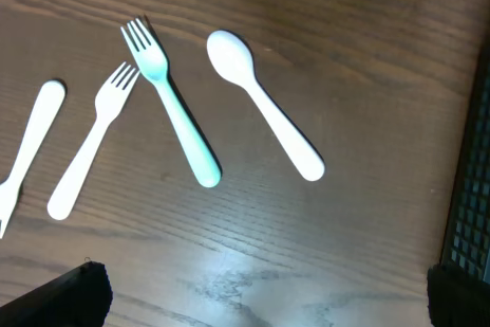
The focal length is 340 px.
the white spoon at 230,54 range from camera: 305 mm
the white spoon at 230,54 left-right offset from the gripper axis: left: 30 mm
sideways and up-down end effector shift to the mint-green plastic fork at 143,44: left: 109 mm, up: 30 mm
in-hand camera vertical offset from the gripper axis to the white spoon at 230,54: up: 22 mm
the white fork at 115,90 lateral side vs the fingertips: left
